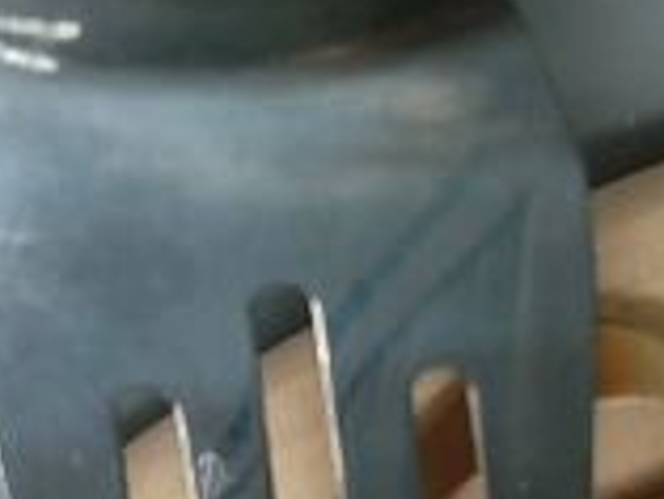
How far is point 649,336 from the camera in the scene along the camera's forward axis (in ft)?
0.45

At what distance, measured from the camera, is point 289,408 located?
5.48 inches

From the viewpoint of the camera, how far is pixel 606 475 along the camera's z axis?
0.408 feet

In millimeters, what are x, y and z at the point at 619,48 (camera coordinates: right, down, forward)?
(32, -22, 139)

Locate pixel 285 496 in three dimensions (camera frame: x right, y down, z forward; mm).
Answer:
(-5, 27, 144)

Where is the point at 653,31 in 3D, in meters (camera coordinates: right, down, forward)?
(0.035, -0.024, 0.139)

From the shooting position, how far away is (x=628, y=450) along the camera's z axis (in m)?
0.12

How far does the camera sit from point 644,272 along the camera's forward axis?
13.3 cm

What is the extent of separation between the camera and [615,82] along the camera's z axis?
14.1 centimetres

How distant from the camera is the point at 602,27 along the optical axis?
0.453 feet

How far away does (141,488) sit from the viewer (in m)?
0.14

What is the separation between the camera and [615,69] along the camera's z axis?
5.54 inches
